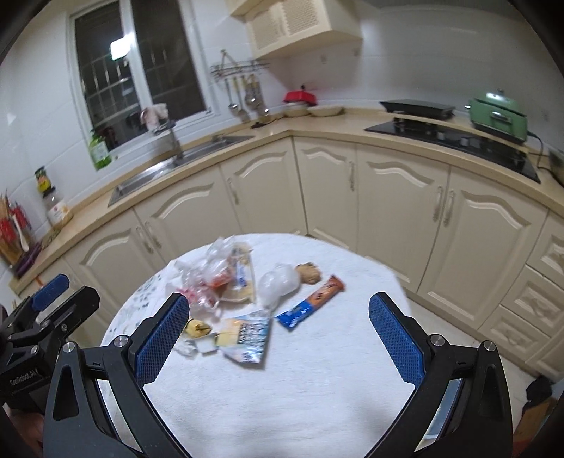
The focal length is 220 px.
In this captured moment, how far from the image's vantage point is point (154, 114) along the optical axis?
0.983m

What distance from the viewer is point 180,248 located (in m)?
1.013

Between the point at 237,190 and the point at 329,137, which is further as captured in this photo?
the point at 237,190

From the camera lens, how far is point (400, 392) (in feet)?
0.581

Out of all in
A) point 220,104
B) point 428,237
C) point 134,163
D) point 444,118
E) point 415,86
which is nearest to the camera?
point 444,118

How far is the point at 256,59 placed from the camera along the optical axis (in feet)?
4.354

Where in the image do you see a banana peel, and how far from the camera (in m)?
(197, 327), 0.304 m

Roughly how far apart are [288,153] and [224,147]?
0.361 metres

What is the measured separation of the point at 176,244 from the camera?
991 millimetres

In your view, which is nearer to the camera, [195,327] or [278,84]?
[195,327]

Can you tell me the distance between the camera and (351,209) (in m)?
1.090

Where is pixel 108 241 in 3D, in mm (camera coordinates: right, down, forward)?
(-769, 50, 773)

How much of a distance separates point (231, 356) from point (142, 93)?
166.4 centimetres

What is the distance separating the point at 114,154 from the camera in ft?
3.675

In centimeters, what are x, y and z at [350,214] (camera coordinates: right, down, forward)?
(39.3, -8.8, 110.6)

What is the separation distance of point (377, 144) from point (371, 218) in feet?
1.252

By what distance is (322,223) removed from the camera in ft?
4.450

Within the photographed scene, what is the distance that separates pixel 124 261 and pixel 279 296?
35.54 inches
